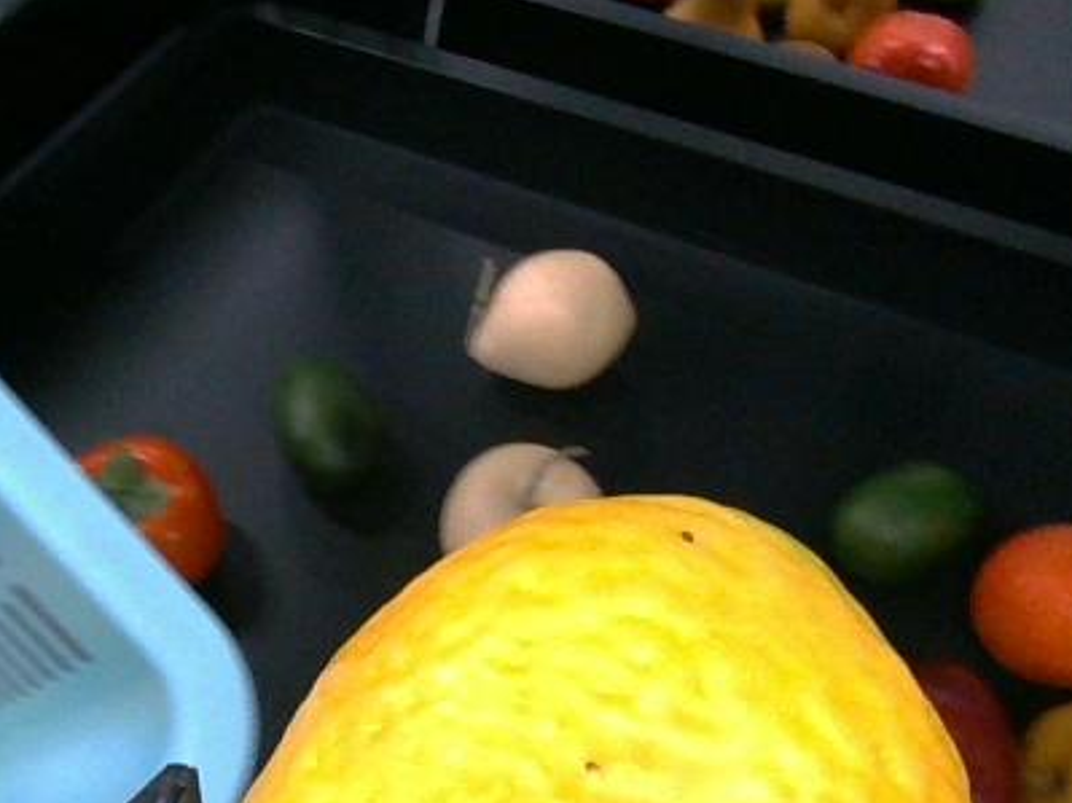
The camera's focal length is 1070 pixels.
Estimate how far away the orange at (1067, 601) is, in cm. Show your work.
Physical size ≈ 8.1 cm
Edge pixels: (1067, 525), (1067, 686)
Apparent size = 686 − 525 = 161 px
Depth = focal length × physical size / apparent size = 1070 × 8.1 / 161 = 53.8 cm
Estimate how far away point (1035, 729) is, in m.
0.496
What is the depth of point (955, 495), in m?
0.572
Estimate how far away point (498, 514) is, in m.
0.548
